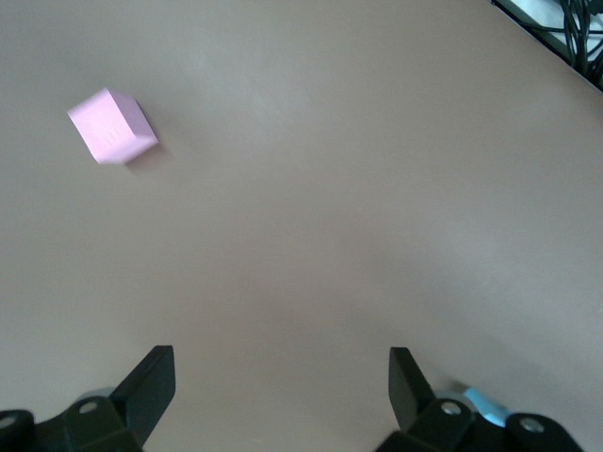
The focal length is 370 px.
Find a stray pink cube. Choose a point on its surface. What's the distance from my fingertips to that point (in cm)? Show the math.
Where the fingertips would meet: pixel (281, 367), depth ≈ 16.4 cm
Stray pink cube: pixel (112, 125), depth ≈ 43.6 cm
Ahead = object depth - fingertip depth = 43.6 - 16.4 = 27.2 cm
Right of the fingertips ≈ -22.0 cm
Down from the fingertips ≈ -18.7 cm
Distance = sqrt(ahead^2 + right^2 + down^2) = sqrt(27.2^2 + (-22.0)^2 + (-18.7)^2) = 39.7 cm
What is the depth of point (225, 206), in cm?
50.2
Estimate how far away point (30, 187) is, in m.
0.52
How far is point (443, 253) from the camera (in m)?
0.49
